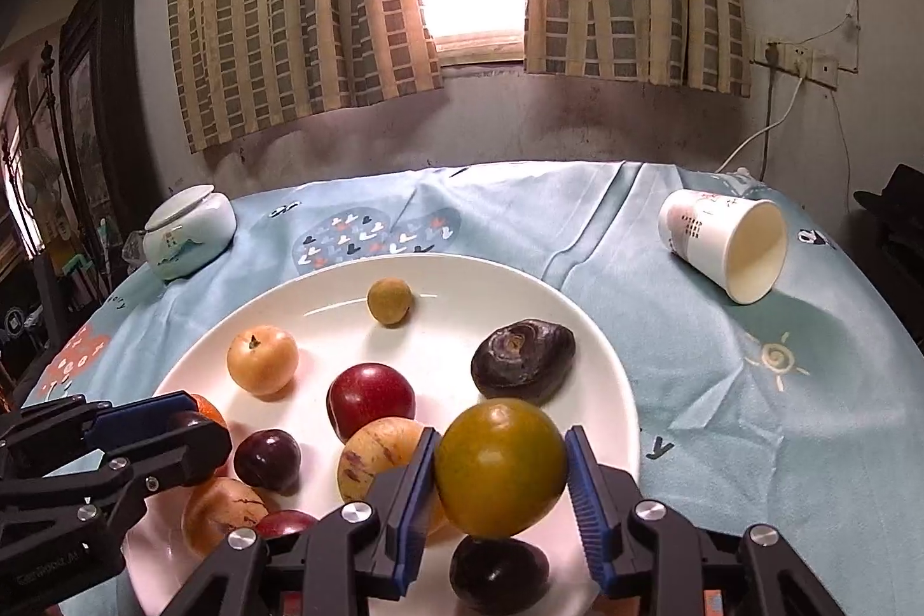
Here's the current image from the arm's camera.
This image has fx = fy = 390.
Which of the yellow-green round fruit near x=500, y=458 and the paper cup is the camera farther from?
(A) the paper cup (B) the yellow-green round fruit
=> (A) the paper cup
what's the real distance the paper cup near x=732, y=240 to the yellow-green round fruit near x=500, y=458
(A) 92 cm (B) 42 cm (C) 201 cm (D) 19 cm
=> (D) 19 cm
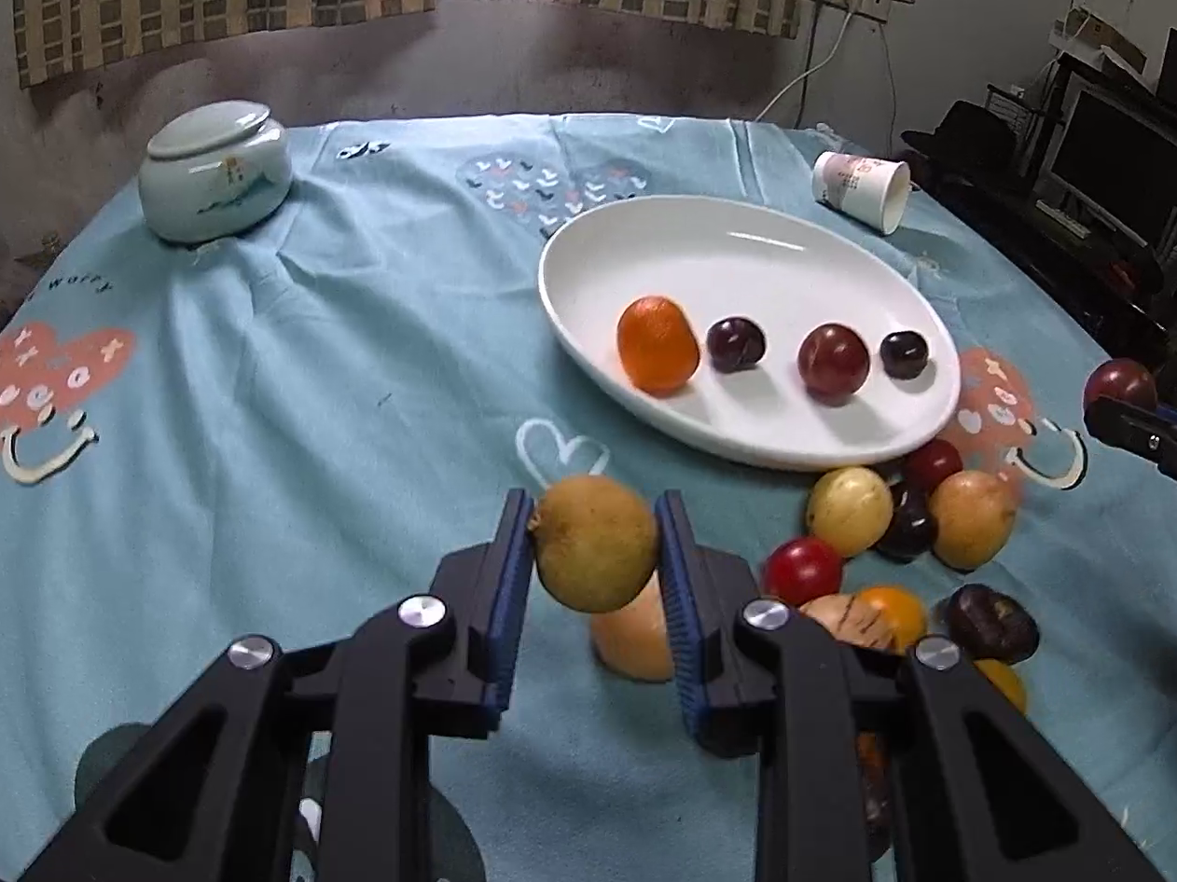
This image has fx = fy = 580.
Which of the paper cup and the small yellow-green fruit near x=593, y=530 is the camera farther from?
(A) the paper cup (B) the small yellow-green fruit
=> (A) the paper cup
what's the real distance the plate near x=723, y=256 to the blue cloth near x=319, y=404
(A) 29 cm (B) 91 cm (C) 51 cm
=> (A) 29 cm
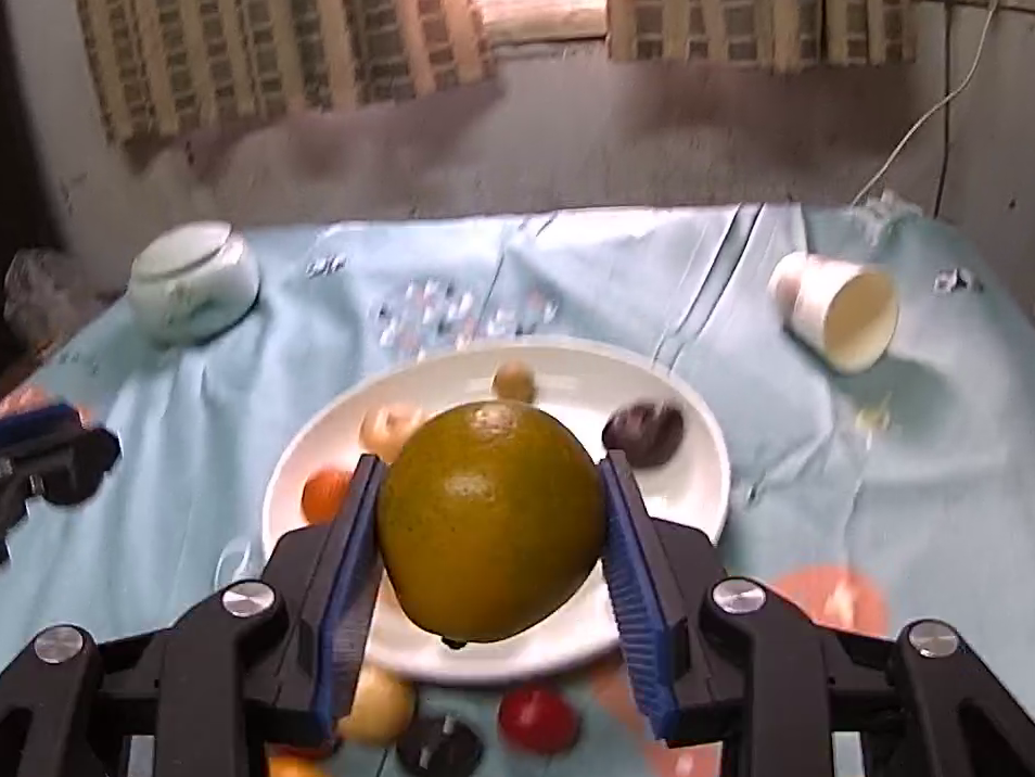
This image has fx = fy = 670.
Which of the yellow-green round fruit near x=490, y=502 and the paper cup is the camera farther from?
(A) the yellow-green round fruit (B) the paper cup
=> (B) the paper cup
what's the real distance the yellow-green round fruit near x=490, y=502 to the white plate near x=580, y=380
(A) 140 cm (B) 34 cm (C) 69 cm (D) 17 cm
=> (B) 34 cm
